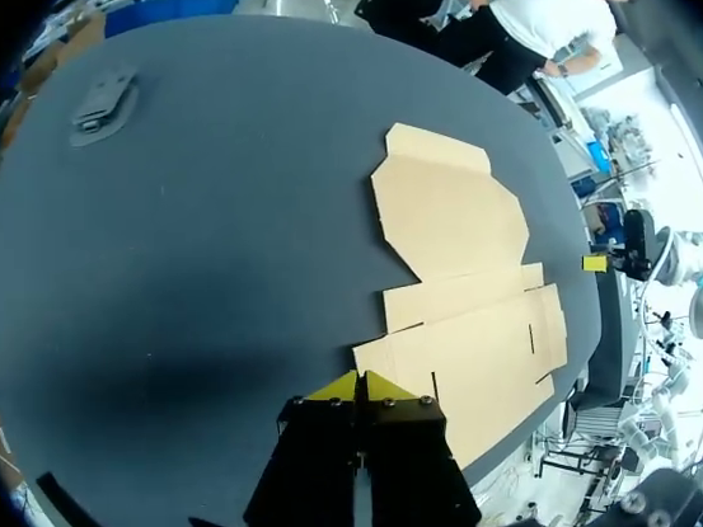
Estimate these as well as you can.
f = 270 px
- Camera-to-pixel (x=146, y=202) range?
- ~16.4 centimeters
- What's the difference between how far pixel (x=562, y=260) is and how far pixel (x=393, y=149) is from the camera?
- ~13.9 centimeters
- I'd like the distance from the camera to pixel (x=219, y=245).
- ~18.3 centimeters
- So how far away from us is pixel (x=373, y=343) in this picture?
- ~21.1 centimeters
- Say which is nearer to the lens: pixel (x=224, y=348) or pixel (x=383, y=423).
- pixel (x=383, y=423)
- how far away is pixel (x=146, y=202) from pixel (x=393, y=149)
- ~24.8 centimeters
